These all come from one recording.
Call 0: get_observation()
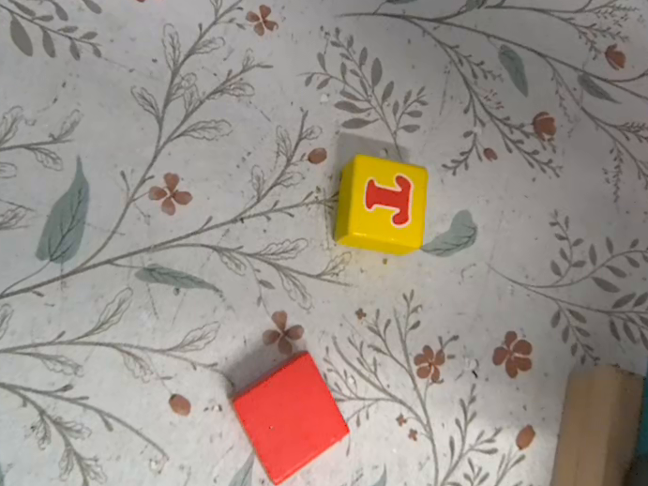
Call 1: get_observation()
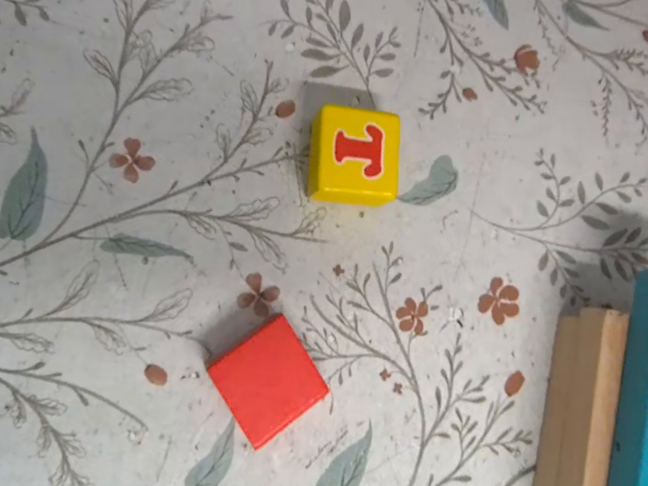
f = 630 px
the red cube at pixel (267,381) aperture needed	1.2 inches.
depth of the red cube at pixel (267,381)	8.1 inches.
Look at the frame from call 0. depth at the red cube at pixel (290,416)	8.3 inches.
